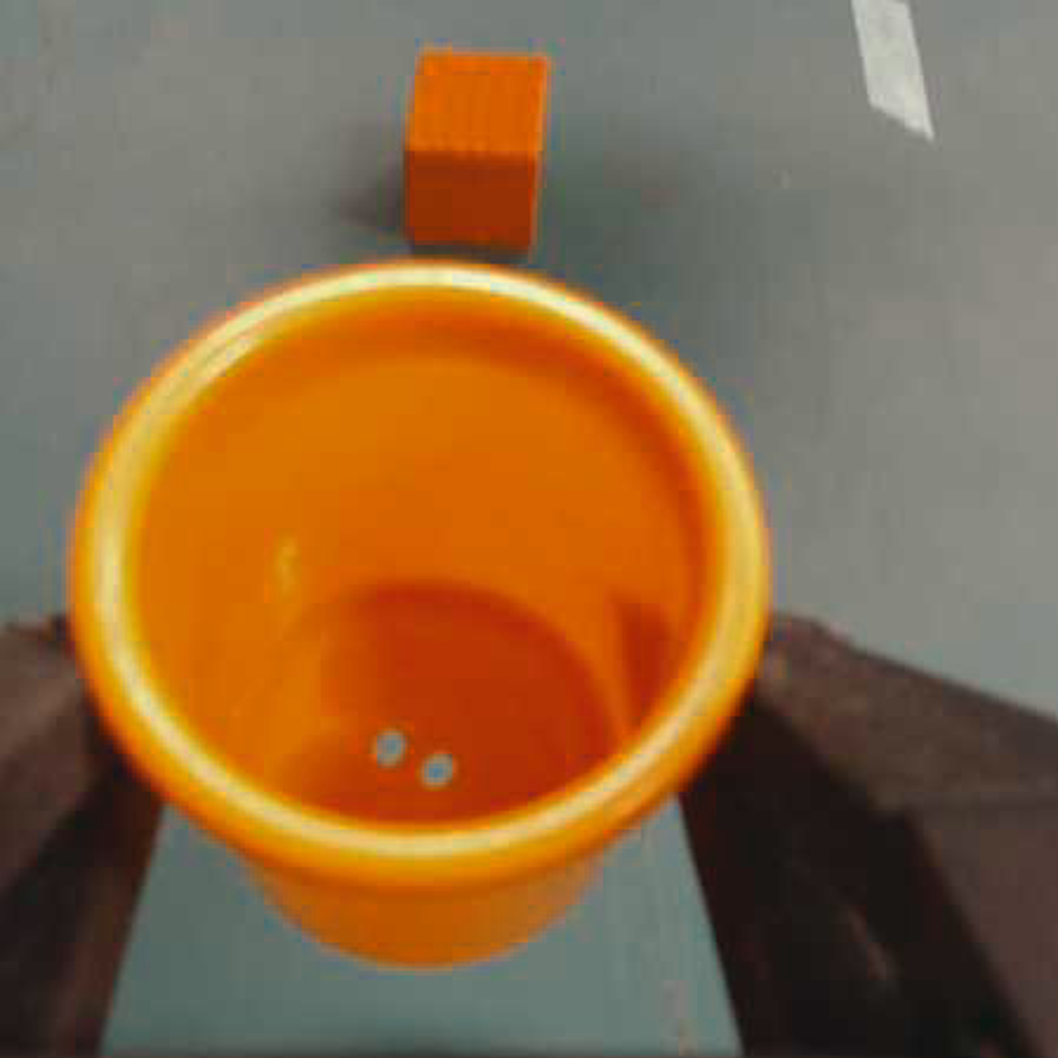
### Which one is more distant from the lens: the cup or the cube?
the cube

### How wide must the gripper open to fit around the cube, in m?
approximately 0.024 metres

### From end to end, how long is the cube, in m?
approximately 0.034 metres

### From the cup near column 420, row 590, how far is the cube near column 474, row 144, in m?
approximately 0.131 metres

